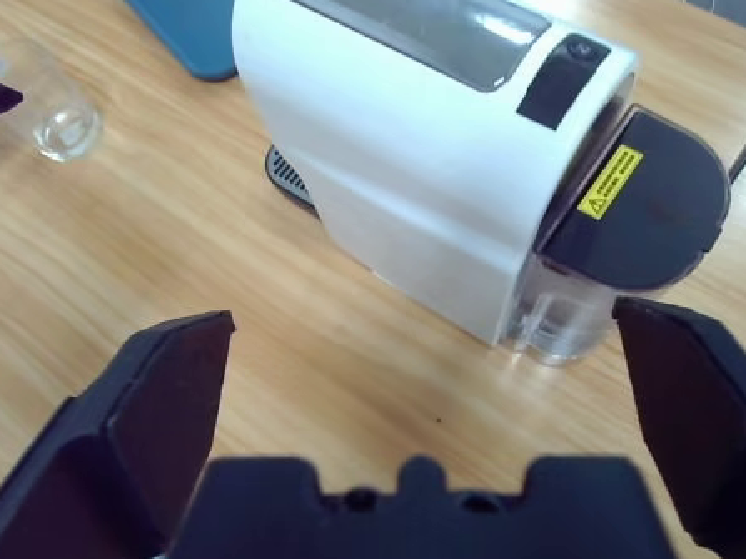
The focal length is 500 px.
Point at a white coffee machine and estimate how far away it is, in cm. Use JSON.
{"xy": [448, 120], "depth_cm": 22.3}
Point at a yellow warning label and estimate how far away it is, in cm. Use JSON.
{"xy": [626, 157], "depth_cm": 25.6}
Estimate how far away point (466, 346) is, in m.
0.405
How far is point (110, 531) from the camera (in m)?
0.078
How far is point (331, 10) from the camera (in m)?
0.232
